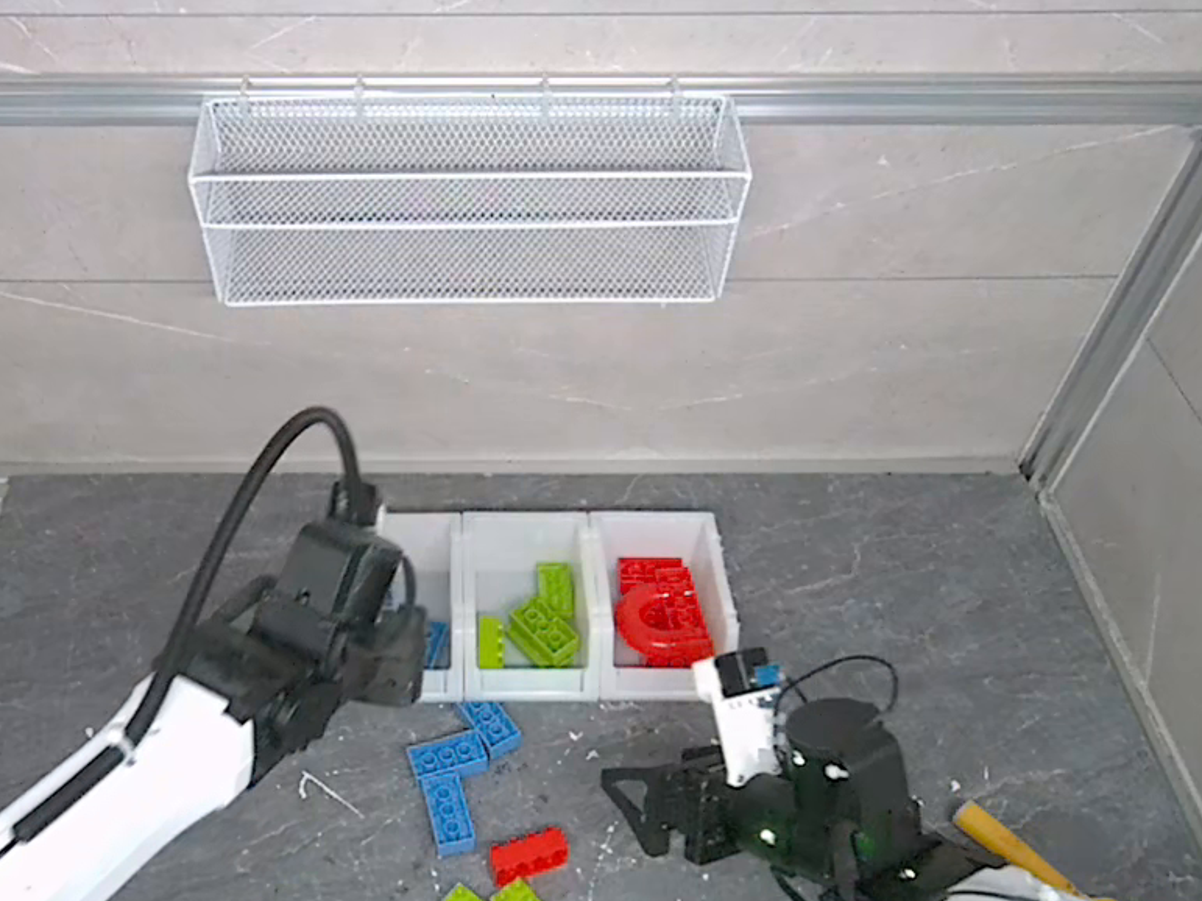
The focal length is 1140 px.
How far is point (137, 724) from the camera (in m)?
0.541
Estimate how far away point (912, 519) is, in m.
1.198
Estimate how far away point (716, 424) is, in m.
1.227
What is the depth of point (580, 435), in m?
1.227
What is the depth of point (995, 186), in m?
1.014
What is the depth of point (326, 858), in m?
0.948
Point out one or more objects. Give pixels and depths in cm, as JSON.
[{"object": "blue lego brick", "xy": [499, 730], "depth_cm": 100.6}, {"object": "white wire mesh basket", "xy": [646, 214], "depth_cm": 89.9}]
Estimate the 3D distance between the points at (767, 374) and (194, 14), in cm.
64.5
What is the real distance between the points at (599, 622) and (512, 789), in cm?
16.6
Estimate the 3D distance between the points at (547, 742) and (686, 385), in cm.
42.2
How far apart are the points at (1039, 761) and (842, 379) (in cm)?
42.2
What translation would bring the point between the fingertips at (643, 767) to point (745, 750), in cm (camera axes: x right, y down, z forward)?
5.7, -2.8, -8.9
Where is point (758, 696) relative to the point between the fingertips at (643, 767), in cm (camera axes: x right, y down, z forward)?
6.4, -6.7, -9.7
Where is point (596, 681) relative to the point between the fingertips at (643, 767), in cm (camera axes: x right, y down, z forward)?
-2.0, -5.4, 12.8
